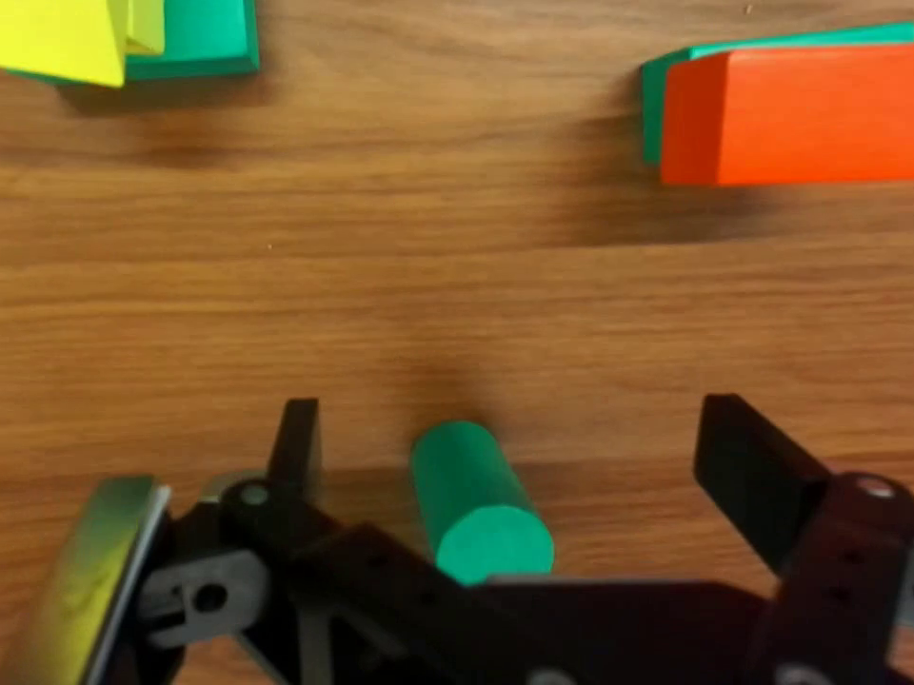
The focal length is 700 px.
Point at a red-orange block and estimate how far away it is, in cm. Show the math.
Location: (843, 114)
Edges: (825, 46), (829, 183)
Apparent span = sqrt((829 - 825)**2 + (183 - 46)**2) = 137 px
True span ~ 2.9 cm
Distance from the camera = focal length * true span / apparent span = 700 * 2.9 / 137 = 14.8 cm
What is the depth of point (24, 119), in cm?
19.8
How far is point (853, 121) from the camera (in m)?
0.151
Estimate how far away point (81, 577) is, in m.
0.092
